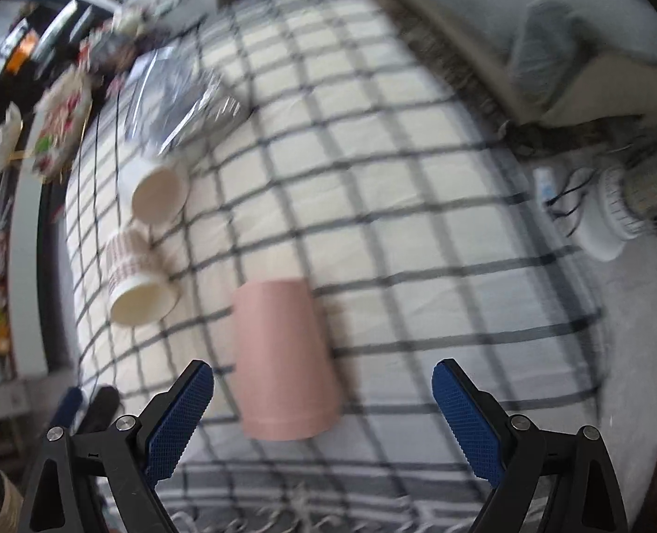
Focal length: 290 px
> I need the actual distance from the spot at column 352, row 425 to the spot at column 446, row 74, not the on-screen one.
0.915 meters
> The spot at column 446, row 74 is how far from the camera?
0.671 meters
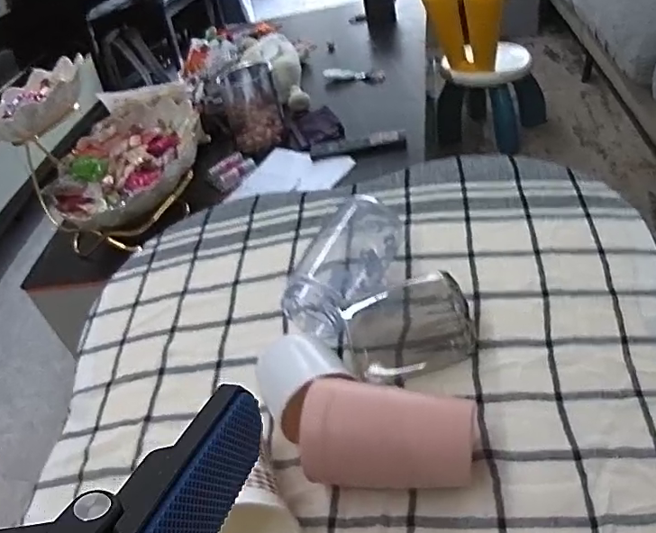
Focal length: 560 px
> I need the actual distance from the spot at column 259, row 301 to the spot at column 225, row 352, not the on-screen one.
0.064 meters
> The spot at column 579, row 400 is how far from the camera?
0.363 meters
